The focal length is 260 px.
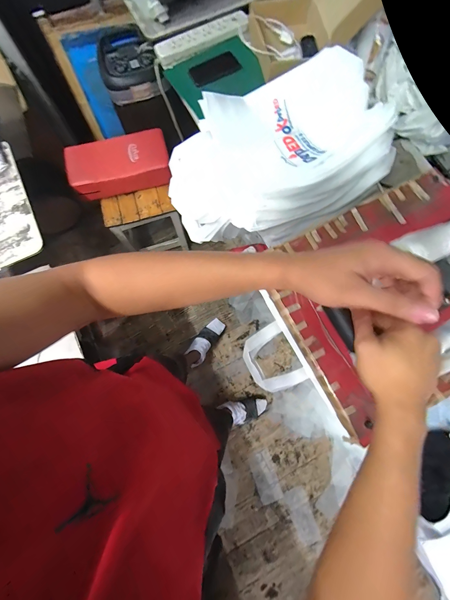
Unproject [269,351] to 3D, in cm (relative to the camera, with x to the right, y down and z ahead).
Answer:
(24.7, 28.5, 142.8)

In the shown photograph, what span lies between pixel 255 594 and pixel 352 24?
2135mm

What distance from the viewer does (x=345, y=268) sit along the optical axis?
0.779 ft

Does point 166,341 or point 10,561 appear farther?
point 166,341

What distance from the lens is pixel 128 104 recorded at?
40.27 inches

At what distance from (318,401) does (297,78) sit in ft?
4.23

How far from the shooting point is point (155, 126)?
107.6cm

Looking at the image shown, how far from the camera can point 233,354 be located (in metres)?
1.42

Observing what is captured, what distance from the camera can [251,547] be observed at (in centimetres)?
123.3

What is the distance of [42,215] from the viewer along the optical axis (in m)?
1.39

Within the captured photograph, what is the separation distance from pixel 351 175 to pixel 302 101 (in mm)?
242

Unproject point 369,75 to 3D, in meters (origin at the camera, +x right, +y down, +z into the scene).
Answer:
(0.445, -0.690, 0.794)

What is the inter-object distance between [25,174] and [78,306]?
147.4 cm

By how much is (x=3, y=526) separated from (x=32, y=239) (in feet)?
2.48

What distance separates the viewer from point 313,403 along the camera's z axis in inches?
51.68

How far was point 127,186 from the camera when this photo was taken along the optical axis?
3.532ft

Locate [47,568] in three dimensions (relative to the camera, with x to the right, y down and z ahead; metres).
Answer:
(-0.112, 0.170, 0.163)

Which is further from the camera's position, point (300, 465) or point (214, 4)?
point (300, 465)

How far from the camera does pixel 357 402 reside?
45.5 cm

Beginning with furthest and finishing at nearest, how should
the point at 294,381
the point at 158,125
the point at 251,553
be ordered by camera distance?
the point at 251,553 → the point at 158,125 → the point at 294,381

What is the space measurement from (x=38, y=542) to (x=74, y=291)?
0.20m

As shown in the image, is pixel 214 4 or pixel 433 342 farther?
pixel 214 4

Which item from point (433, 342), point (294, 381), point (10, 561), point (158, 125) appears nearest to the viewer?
point (10, 561)
